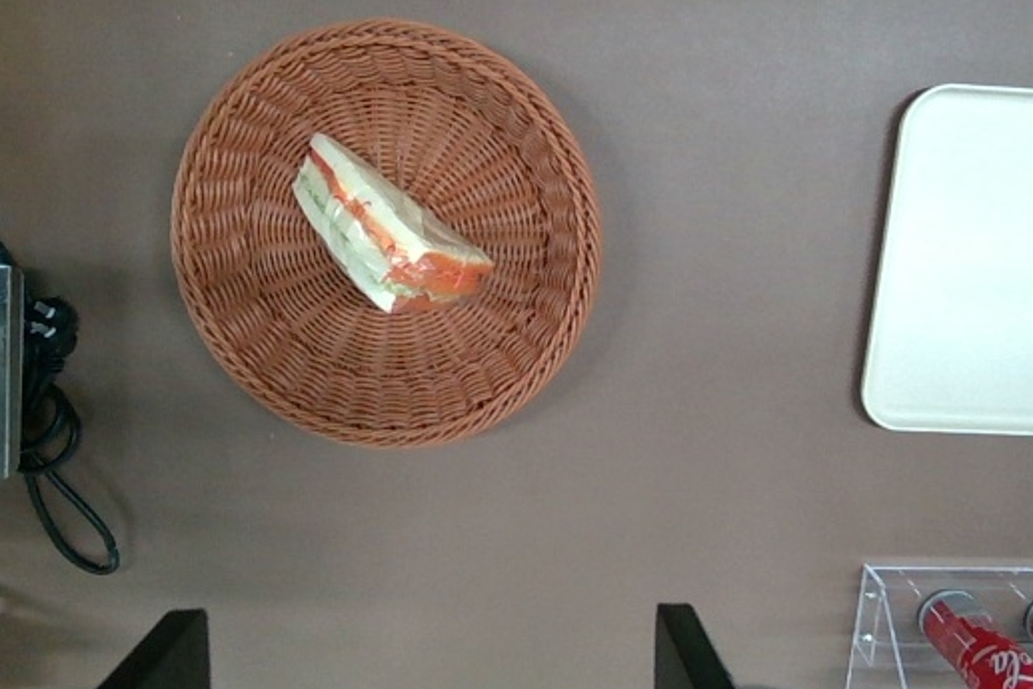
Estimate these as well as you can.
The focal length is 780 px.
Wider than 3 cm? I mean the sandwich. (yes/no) yes
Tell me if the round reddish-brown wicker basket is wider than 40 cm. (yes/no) no
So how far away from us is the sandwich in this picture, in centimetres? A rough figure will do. I'd estimate 47 cm.
